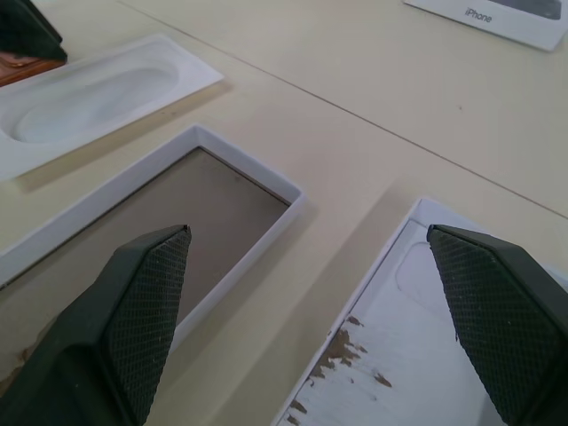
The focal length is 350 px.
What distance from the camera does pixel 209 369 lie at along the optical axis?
5.80 inches

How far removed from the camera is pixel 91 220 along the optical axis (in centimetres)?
18.5

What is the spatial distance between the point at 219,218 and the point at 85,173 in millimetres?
88

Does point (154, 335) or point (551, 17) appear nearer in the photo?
point (154, 335)

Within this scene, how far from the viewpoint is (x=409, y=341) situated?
0.524 ft

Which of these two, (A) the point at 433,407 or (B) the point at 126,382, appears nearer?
(B) the point at 126,382

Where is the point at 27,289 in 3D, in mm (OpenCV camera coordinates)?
(-116, 36, 159)

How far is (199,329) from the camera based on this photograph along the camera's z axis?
157 mm

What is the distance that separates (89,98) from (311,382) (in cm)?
24.1

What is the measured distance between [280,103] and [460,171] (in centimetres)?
13.9

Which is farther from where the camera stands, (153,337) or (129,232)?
(129,232)

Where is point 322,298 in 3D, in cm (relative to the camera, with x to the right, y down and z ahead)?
(2.1, 4.2, 17.3)

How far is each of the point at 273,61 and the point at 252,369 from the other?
25.1 centimetres

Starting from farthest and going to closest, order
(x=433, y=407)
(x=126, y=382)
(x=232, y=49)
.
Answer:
(x=232, y=49) > (x=433, y=407) > (x=126, y=382)

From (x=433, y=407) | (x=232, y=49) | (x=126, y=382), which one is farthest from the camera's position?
(x=232, y=49)

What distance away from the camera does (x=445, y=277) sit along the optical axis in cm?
9.4

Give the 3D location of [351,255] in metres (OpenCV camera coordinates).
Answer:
(0.039, 0.023, 0.190)

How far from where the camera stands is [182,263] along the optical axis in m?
0.095

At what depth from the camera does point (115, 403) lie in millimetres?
60

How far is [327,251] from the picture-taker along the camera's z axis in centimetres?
19.0

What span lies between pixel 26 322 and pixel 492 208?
26.3 centimetres

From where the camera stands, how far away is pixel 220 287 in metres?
0.164

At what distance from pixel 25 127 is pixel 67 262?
0.116 meters
